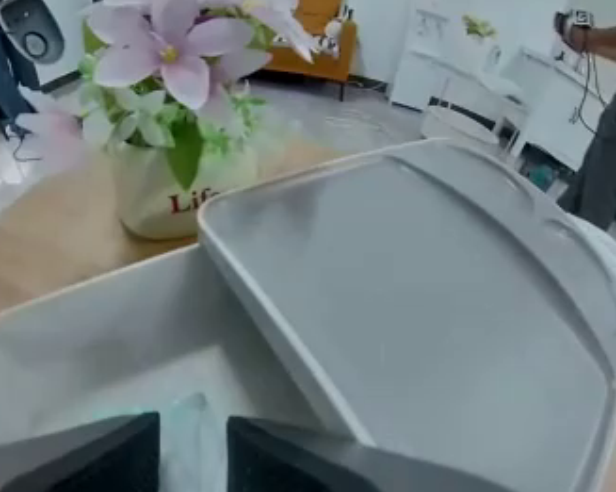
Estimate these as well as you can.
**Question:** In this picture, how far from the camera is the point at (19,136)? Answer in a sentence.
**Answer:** From where the picture was taken, the point at (19,136) is about 1.152 meters away.

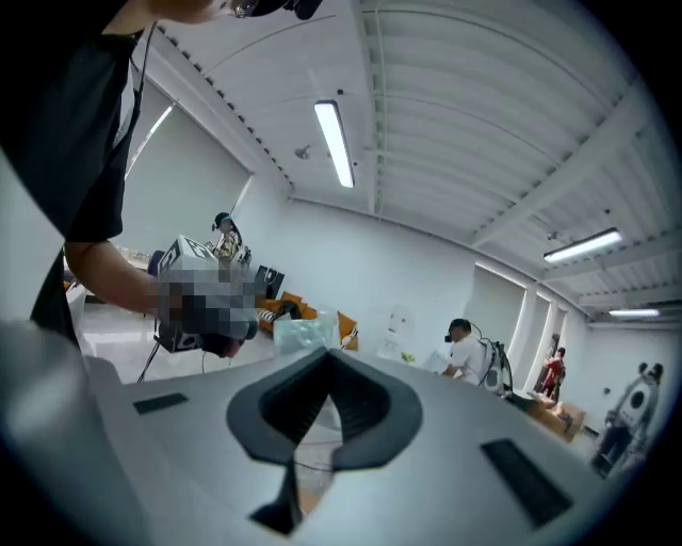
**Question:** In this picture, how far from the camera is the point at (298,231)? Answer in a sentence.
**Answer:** From where the picture was taken, the point at (298,231) is about 3.359 meters away.

